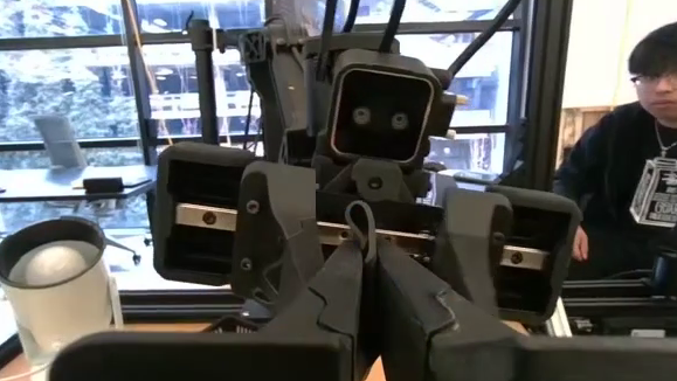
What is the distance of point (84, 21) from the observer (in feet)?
9.60

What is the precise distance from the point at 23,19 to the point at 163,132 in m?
1.35

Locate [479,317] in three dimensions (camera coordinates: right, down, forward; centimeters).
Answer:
(2.4, 2.1, 6.4)

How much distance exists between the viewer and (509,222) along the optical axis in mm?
161

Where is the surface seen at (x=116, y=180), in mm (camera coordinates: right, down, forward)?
(-1087, -48, 1809)

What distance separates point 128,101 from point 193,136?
59.7cm

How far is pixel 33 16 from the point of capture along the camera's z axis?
2.89 meters

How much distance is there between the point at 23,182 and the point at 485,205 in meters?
2.51

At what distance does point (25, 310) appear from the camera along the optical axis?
1.365 feet

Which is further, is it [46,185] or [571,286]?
[46,185]

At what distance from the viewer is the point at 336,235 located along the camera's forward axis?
0.551 feet

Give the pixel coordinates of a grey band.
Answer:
(359,224)

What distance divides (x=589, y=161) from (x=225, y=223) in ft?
4.61

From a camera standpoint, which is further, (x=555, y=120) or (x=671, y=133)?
(x=671, y=133)

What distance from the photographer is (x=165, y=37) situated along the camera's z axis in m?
3.00

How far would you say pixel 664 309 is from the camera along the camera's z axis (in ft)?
1.85

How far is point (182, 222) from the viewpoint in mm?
165

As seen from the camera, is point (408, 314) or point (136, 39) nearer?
point (408, 314)
